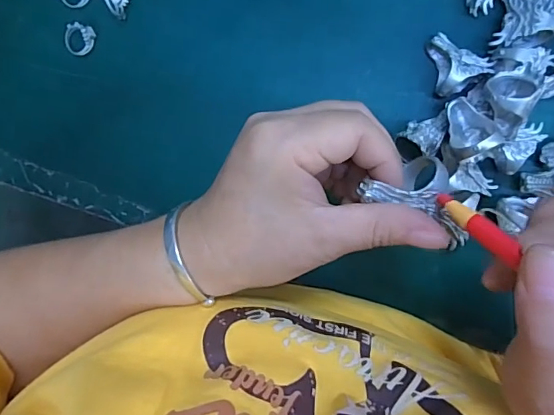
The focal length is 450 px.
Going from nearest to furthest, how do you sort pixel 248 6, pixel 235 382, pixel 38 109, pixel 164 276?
pixel 235 382, pixel 164 276, pixel 248 6, pixel 38 109

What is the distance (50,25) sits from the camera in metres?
0.30

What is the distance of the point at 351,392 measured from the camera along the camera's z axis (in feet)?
0.67

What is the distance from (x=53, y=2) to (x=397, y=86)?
0.787ft

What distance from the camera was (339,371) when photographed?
0.21 m

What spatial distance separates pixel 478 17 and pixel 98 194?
275 mm

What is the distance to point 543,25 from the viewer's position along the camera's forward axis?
240mm

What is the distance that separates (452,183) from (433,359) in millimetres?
96

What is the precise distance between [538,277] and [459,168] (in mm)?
124

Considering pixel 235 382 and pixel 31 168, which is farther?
pixel 31 168

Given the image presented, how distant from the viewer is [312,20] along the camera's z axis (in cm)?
28.0

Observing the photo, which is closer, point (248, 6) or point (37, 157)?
point (248, 6)

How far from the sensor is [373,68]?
0.922ft

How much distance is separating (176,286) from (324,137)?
0.10m

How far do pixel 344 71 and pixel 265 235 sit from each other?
0.15 meters

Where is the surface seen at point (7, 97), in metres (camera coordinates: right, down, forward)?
(-0.197, -0.081, 0.320)

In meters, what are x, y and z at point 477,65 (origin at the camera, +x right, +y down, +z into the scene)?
(0.115, -0.083, 0.252)

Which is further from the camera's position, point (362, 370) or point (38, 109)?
point (38, 109)

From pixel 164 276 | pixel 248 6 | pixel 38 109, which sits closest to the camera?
pixel 164 276

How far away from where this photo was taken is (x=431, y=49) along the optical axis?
0.882ft

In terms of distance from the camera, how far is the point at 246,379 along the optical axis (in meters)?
0.18

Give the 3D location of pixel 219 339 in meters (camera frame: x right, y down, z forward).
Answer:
(-0.024, 0.055, 0.197)

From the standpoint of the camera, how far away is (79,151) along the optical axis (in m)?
0.32
